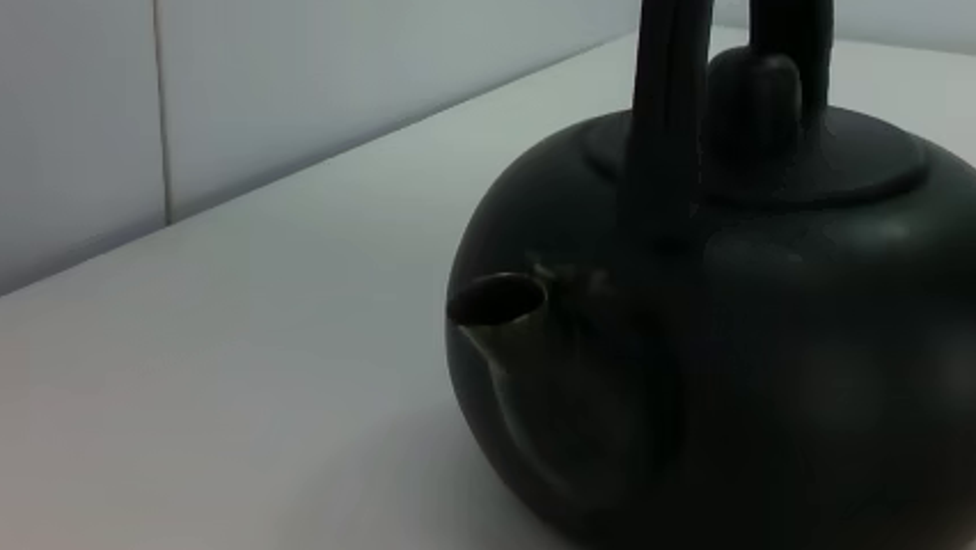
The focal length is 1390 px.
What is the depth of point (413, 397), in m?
0.39
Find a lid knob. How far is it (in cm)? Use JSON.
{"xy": [773, 88], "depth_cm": 30.0}
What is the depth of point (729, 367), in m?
0.27
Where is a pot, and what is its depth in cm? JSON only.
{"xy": [764, 379], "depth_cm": 26.7}
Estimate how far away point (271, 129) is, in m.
0.57
